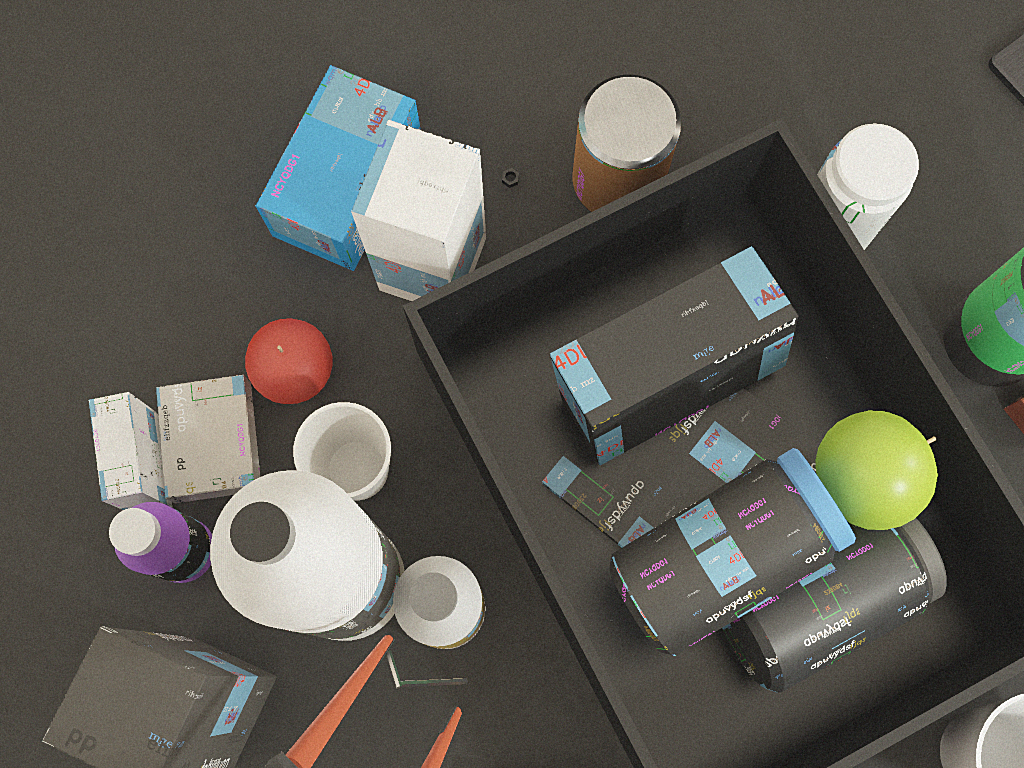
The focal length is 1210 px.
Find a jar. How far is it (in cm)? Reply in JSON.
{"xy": [729, 552], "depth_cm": 74.8}
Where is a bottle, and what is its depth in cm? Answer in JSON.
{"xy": [304, 558], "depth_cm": 63.2}
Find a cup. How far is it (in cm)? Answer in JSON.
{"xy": [345, 448], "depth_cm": 92.4}
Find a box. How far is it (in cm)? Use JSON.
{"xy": [158, 703], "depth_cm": 68.4}
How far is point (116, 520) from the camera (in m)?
0.793
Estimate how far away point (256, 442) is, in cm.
92.7
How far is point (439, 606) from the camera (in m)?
0.762
